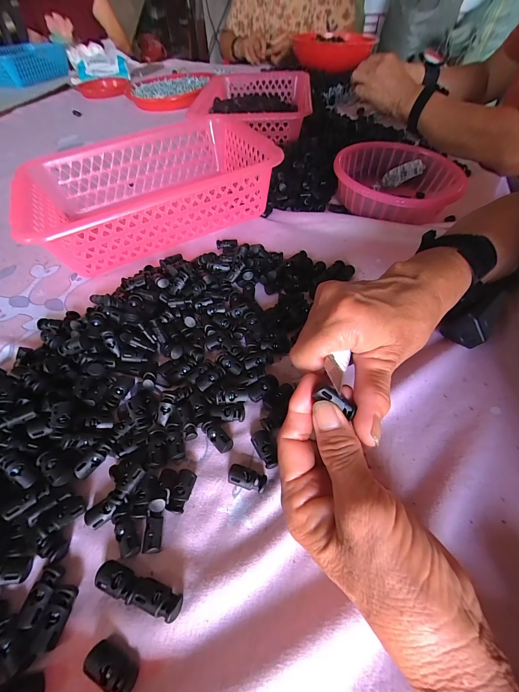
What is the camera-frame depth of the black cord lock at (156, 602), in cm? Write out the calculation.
Opposite edges: (134, 586), (181, 609)
True size parallel to the image plane ≈ 3.0 cm
Size in pixels = √((181 − 134)² + (609 − 586)²) = 52 px
Focal length ≈ 280 px
Distance from the camera = focal length × true size ÷ size in pixels = 280 × 3.0 ÷ 52 = 16.2 cm
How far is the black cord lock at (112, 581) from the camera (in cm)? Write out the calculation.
Opposite edges: (97, 570), (133, 588)
True size parallel to the image plane ≈ 2.4 cm
Size in pixels = √((133 − 97)² + (588 − 570)²) = 40 px
Distance from the camera = focal length × true size ÷ size in pixels = 280 × 2.4 ÷ 40 = 16.8 cm
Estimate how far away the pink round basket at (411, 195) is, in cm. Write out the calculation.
Opposite edges: (333, 163), (467, 186)
True size parallel to the image plane ≈ 19.4 cm
Size in pixels = √((467 − 333)² + (186 − 163)²) = 136 px
Distance from the camera = focal length × true size ÷ size in pixels = 280 × 19.4 ÷ 136 = 39.9 cm
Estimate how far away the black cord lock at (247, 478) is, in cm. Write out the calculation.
Opposite edges: (228, 471), (265, 484)
True size parallel to the image plane ≈ 2.9 cm
Size in pixels = √((265 − 228)² + (484 − 471)²) = 39 px
Distance from the camera = focal length × true size ÷ size in pixels = 280 × 2.9 ÷ 39 = 20.8 cm
